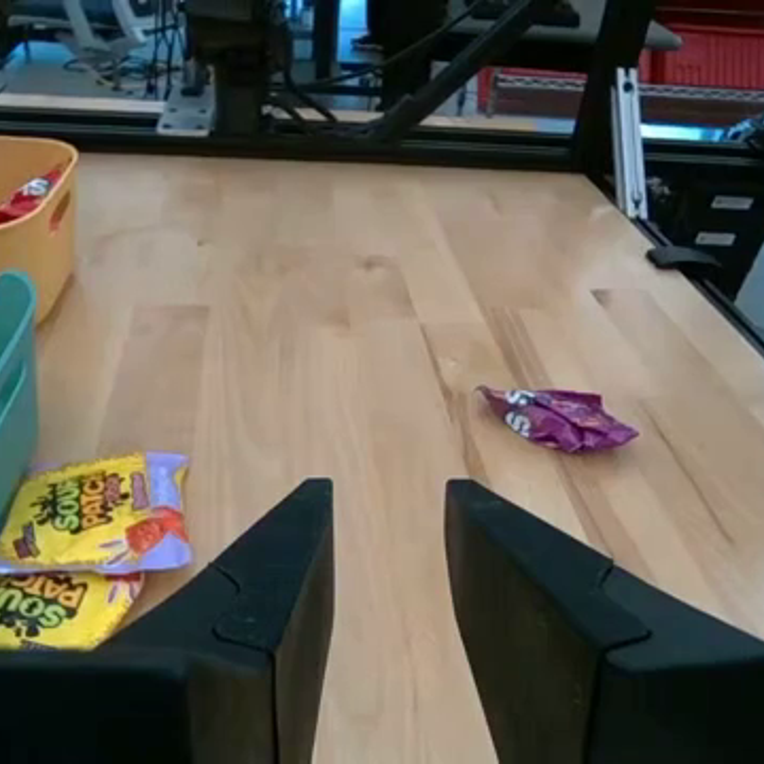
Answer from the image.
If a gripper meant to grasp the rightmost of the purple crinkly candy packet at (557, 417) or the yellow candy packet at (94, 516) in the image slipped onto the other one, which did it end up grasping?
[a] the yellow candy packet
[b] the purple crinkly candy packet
[a] the yellow candy packet
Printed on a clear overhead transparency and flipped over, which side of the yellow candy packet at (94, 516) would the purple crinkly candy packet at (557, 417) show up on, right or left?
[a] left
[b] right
[a] left
